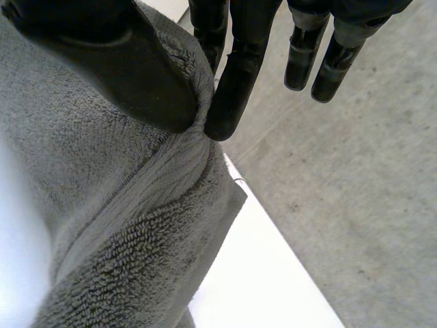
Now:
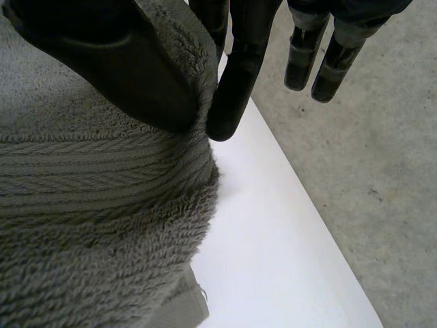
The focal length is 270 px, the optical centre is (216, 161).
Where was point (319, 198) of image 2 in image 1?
[320, 278]
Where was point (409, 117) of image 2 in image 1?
[375, 210]
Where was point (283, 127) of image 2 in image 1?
[283, 220]
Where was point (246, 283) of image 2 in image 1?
out of view
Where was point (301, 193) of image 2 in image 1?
[302, 276]
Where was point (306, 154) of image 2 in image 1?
[303, 241]
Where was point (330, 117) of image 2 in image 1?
[317, 211]
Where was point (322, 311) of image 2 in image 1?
out of view
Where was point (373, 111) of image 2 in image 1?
[348, 205]
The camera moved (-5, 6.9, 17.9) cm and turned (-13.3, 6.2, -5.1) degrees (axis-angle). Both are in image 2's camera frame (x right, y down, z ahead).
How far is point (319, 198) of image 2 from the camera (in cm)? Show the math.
In image 1: (320, 278)
Lens distortion: small
Without the rotation = (320, 278) rotated by (13.3, -6.2, 5.1) degrees = (275, 213)
Disparity in x = 275 − 319 = -44 px
Pixels from centre = 275 − 216 = 59 px
Depth = (focal length × move right − pixels from centre × move ahead) / disparity = (270 × (-5) − 59 × 17.9) / (-44) = (-1350 − 1056.1) / (-44) = -2406.1 / (-44) = 54.7 cm
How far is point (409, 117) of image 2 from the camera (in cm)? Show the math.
In image 1: (375, 210)
Lens distortion: small
Without the rotation = (375, 210) rotated by (13.3, -6.2, 5.1) degrees = (333, 158)
Disparity in x = 333 − 409 = -76 px
Pixels from centre = 333 − 216 = 117 px
Depth = (focal length × move right − pixels from centre × move ahead) / disparity = (270 × (-5) − 117 × 17.9) / (-76) = (-1350 − 2094.3) / (-76) = -3444.3 / (-76) = 45.3 cm
